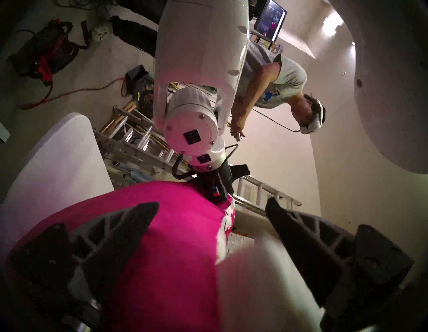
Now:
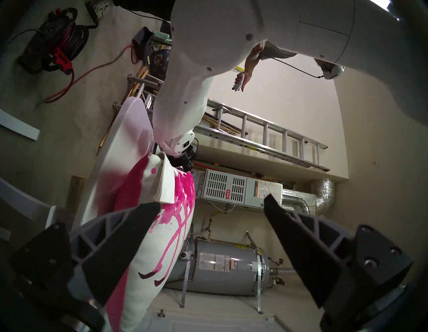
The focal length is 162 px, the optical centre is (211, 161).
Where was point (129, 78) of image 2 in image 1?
[114, 108]
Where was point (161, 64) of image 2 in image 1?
[150, 103]
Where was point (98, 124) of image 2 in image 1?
hidden
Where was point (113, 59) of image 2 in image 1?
[102, 86]
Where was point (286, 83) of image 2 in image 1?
[265, 140]
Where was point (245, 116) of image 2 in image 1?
hidden
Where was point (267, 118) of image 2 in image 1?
hidden
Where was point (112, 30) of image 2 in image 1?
[107, 59]
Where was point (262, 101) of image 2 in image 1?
[241, 153]
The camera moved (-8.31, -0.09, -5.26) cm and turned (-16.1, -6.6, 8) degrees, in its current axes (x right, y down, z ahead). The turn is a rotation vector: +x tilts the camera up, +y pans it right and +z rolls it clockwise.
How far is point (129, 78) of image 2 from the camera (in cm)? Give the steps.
Match in image 1: (114, 108)
Lens distortion: too large to triangulate
Depth ≈ 159.1 cm
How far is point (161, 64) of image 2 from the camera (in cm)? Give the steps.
Match in image 1: (150, 103)
Lens distortion: too large to triangulate
Depth ≈ 190.4 cm
